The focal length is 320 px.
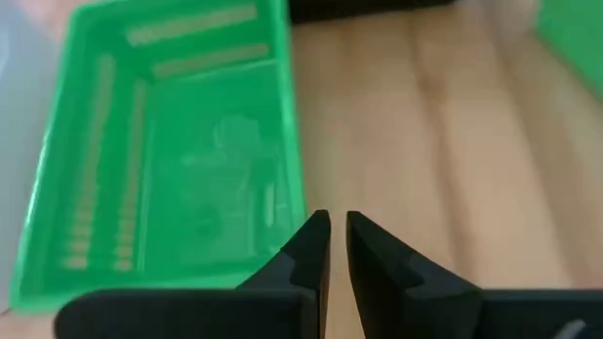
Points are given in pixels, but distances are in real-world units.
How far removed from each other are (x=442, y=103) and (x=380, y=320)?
156mm

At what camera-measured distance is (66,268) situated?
13.5 cm

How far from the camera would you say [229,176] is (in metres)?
0.193

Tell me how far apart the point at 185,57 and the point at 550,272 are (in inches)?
9.35

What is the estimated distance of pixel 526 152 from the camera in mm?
170

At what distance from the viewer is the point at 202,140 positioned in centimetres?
20.4

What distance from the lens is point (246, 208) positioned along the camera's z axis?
18.5 cm

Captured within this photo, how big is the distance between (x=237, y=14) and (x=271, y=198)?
108 mm

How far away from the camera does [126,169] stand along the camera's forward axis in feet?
0.598

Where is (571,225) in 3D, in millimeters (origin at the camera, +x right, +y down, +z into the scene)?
(135, 28, 154)

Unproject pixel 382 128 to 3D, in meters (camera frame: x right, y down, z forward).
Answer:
(0.049, -0.025, 0.190)

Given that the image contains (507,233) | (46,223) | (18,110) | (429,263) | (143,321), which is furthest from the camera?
(18,110)

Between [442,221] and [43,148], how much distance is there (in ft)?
0.634

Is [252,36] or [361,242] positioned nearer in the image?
[361,242]

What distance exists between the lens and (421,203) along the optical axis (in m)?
0.171

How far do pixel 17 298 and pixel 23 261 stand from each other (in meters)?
0.013

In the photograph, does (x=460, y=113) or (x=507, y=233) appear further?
(x=460, y=113)

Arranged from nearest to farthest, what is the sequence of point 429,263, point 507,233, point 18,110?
point 429,263
point 507,233
point 18,110

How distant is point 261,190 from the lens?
187mm

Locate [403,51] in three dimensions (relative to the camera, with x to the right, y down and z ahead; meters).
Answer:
(0.067, -0.077, 0.207)

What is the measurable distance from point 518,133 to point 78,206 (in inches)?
9.08

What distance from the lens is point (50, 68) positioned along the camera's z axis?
20.6cm

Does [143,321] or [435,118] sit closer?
[143,321]
